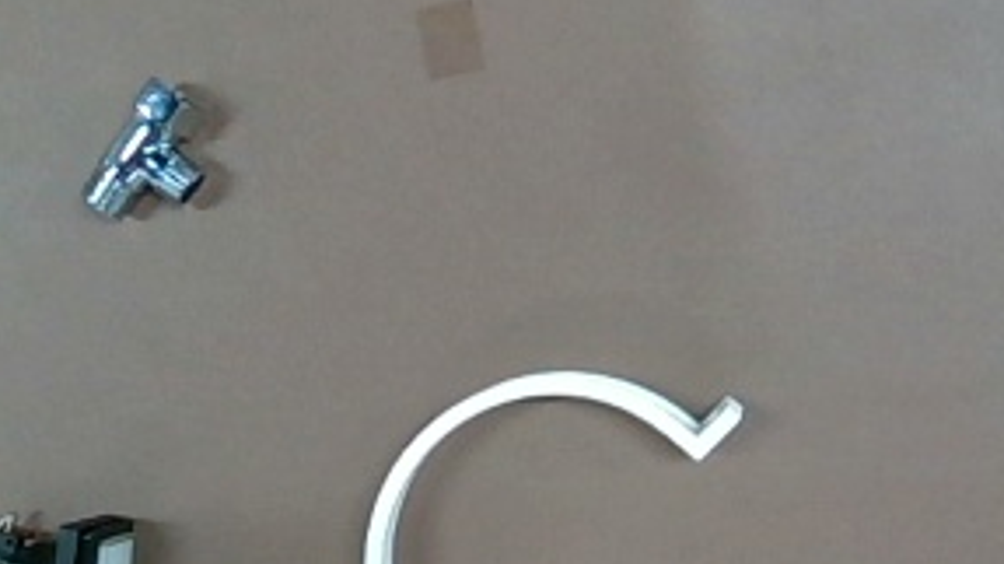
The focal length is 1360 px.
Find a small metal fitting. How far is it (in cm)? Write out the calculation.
Position in the image: (148, 159)
Edges: (125, 216), (188, 107)
Span in the image = √((188 - 125)² + (216 - 107)²) = 126 px
Real span ≈ 5.3 cm
Distance = focal length × real span / span in the image = 1360 × 5.3 / 126 = 57.2 cm
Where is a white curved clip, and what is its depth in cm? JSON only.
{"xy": [547, 387], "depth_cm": 55.9}
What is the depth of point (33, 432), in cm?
57.2
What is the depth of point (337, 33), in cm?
55.6
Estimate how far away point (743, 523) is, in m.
0.57
